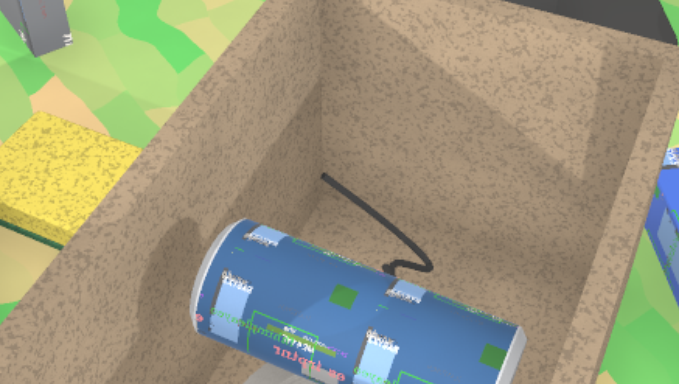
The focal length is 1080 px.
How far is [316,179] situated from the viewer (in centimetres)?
63.7

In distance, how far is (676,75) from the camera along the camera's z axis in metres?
0.481

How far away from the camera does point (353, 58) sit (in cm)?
57.0

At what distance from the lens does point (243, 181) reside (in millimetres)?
530

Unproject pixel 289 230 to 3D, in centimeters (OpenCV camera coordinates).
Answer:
(-2.8, 2.2, 62.0)

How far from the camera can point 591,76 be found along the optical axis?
1.684 ft

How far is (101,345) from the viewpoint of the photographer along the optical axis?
44.1 cm

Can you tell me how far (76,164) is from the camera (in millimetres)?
646

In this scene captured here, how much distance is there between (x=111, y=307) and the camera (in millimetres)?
438

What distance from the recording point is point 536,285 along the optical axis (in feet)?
2.005
